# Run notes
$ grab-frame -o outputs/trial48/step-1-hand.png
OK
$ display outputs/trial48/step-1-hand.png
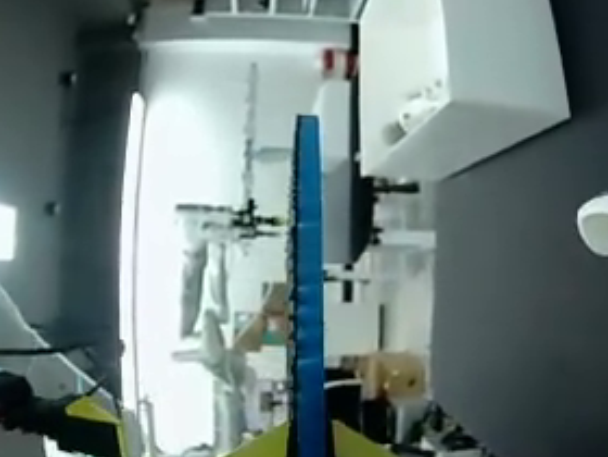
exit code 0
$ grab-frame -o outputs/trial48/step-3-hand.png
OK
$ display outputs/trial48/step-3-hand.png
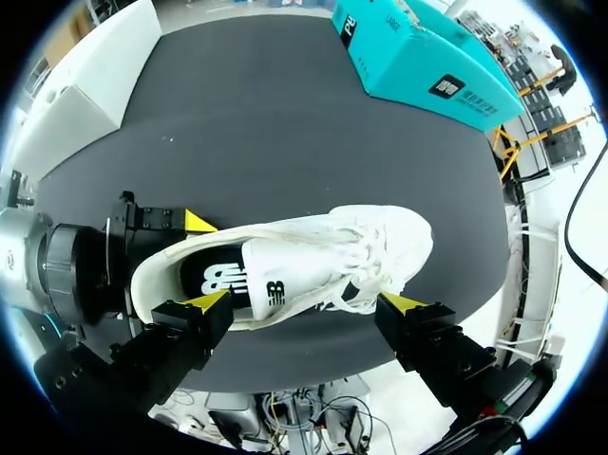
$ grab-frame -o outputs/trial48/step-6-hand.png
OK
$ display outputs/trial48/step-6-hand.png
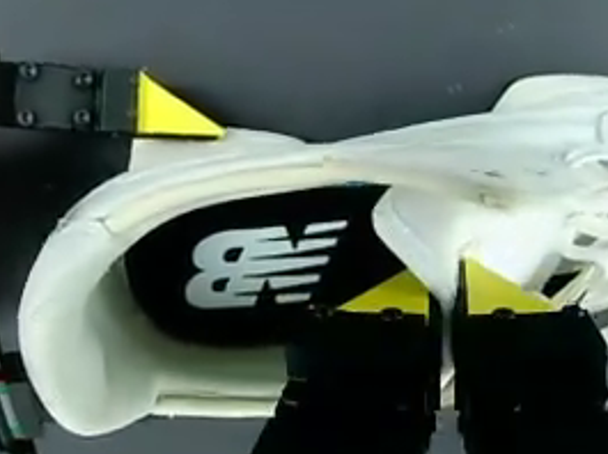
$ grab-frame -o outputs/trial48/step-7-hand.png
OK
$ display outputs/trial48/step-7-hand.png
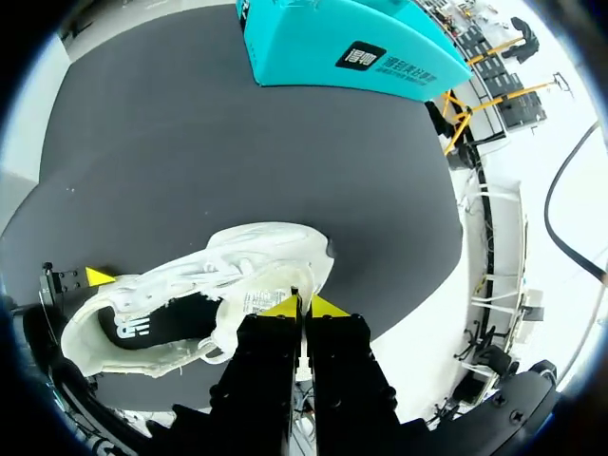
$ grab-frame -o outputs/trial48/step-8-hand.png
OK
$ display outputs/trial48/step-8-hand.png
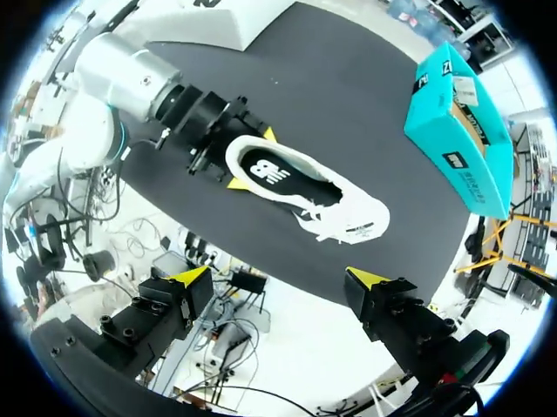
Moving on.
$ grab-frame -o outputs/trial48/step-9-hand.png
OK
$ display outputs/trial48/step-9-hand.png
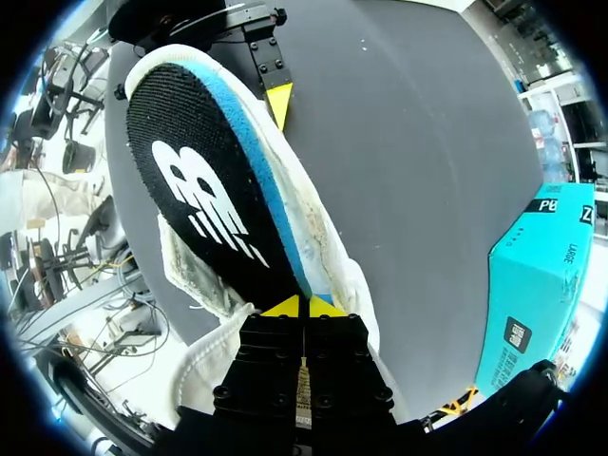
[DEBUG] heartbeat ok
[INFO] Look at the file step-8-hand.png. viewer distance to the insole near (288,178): 30 cm
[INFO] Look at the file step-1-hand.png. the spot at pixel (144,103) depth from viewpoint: 473 cm
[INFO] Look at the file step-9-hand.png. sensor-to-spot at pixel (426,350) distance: 20 cm
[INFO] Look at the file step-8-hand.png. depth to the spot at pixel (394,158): 33 cm
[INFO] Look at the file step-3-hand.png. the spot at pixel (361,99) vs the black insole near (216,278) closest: the black insole near (216,278)
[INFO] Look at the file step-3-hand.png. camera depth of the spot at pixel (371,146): 25 cm
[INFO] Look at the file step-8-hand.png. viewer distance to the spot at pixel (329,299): 36 cm
